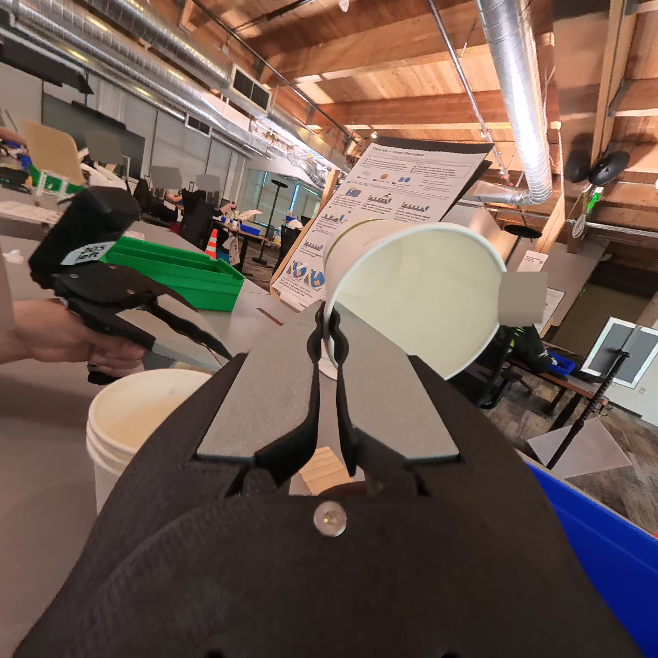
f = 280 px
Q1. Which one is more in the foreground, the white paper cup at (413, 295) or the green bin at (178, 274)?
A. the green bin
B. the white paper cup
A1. B

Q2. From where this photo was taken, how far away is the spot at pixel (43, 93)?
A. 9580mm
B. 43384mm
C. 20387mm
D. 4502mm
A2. D

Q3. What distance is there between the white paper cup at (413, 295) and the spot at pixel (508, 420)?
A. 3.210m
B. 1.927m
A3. A

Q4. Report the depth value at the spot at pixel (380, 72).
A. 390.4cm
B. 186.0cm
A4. A

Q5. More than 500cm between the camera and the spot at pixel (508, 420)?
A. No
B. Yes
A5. A

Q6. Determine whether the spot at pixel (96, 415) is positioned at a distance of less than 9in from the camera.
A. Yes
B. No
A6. A

